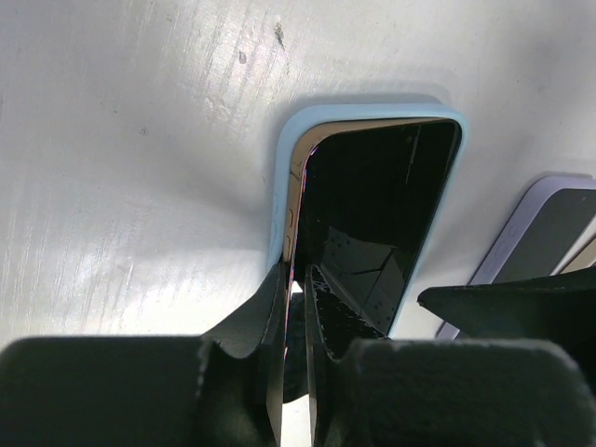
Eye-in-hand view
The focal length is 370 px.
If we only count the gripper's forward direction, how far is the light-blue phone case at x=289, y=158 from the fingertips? 3 cm
